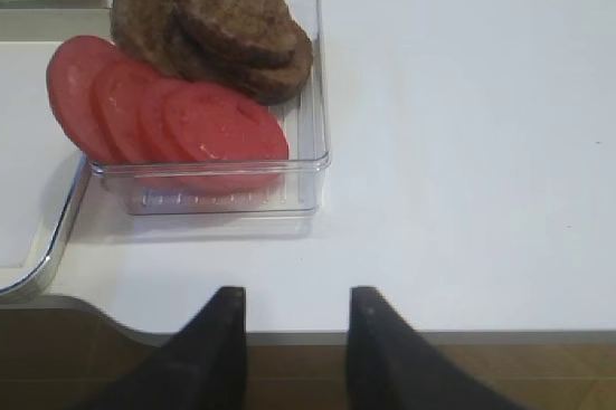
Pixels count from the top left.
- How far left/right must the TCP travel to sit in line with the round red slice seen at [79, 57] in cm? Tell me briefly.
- For the round red slice seen at [79, 57]: 12.0 centimetres left.
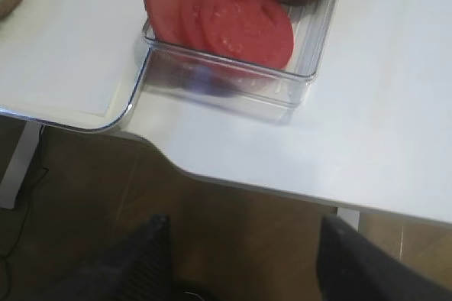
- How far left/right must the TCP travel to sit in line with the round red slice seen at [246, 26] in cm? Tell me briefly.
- For the round red slice seen at [246, 26]: 0.2 centimetres right.
